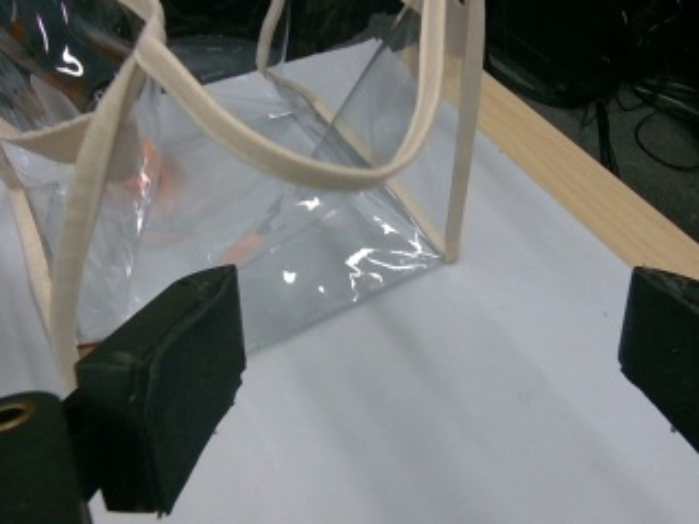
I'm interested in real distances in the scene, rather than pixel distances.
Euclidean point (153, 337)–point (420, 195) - 32.3 centimeters.
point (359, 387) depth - 28.3 centimeters.
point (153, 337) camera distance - 7.1 centimeters.
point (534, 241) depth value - 35.3 centimeters.
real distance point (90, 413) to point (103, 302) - 27.2 centimeters.
